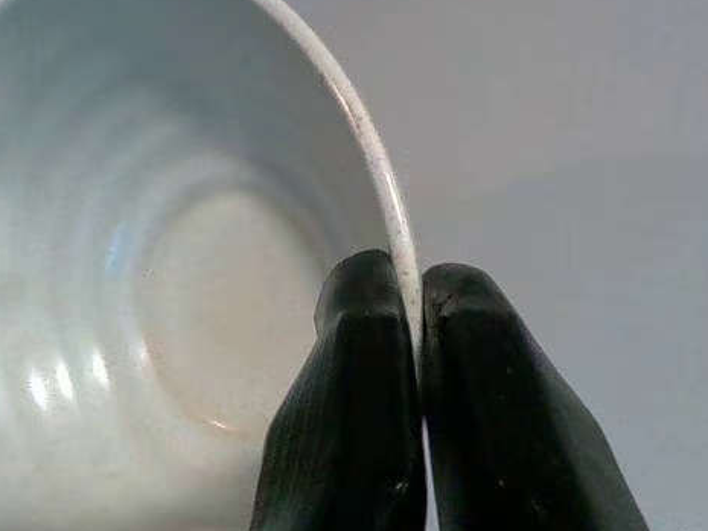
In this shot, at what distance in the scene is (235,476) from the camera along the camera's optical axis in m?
0.163

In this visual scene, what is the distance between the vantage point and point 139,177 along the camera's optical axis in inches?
6.48

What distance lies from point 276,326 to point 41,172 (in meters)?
0.078

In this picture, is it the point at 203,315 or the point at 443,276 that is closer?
the point at 443,276

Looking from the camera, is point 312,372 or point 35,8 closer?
point 312,372

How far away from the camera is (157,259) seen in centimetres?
17.3

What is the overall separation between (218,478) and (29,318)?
2.90 inches

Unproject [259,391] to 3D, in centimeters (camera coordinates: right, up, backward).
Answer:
(-2.4, -3.2, -15.9)

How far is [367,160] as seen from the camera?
9.2 cm

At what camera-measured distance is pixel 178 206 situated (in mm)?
165

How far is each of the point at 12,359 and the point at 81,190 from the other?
5.7cm

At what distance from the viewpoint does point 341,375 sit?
0.070 m

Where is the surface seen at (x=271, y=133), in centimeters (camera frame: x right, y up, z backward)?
(-1.8, 3.0, -13.6)

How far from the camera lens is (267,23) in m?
0.109

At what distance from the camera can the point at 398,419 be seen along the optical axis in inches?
2.58

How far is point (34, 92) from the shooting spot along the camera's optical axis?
0.496 ft

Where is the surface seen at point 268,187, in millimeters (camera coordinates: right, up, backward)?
(-20, 19, -148)

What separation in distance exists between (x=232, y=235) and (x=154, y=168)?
2.8 cm

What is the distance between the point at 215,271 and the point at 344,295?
0.086 meters

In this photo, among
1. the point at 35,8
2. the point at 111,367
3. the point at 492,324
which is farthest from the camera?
the point at 111,367

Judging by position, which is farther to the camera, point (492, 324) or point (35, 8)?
point (35, 8)

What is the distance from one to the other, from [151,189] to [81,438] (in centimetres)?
7.7

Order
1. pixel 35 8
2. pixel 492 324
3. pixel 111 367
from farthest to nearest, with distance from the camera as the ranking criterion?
pixel 111 367 > pixel 35 8 > pixel 492 324
